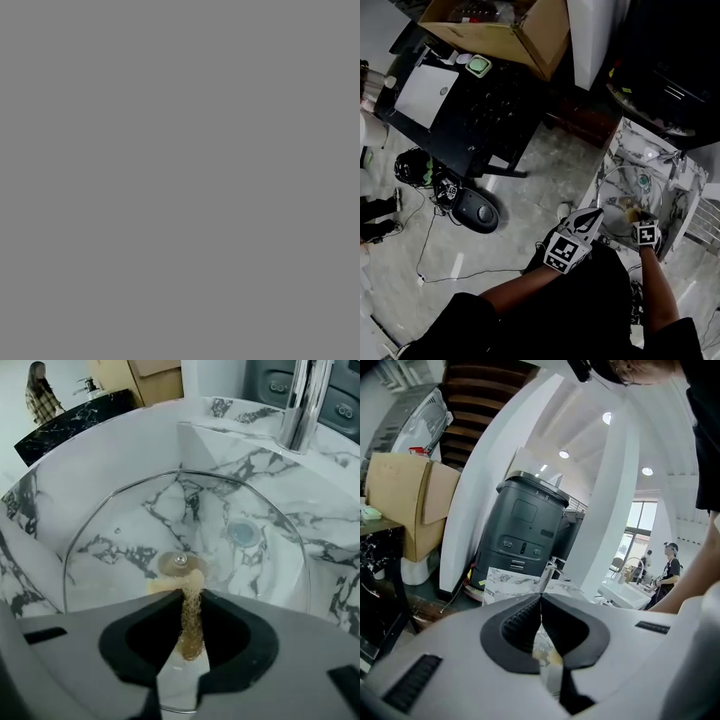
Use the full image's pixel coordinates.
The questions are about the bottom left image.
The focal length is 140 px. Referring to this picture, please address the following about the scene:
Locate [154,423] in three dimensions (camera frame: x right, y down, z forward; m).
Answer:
(-0.047, -0.191, 0.177)

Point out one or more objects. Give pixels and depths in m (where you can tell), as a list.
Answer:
- drain [243,532]: 0.218 m
- tan scrubbing sponge [189,628]: 0.106 m
- marble sink [73,480]: 0.157 m
- chrome faucet [304,382]
- glass pot lid [171,512]

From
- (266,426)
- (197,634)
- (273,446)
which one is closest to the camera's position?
(197,634)

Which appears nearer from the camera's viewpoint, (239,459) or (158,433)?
(239,459)

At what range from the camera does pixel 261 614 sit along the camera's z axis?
65 mm

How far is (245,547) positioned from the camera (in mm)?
205

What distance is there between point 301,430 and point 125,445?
250 mm

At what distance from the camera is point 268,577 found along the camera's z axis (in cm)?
17.7

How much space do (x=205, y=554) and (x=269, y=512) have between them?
127 mm

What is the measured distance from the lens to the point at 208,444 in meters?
0.189

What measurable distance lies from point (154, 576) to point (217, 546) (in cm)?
10.7

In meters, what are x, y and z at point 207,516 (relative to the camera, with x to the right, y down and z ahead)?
(0.051, -0.043, 0.243)

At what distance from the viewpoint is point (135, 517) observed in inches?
10.21

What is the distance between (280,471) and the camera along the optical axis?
0.135 meters

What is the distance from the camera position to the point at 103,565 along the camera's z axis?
0.216 metres

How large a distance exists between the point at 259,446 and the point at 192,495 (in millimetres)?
162

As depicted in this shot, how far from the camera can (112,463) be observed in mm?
183

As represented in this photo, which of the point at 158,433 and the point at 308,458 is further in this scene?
the point at 158,433
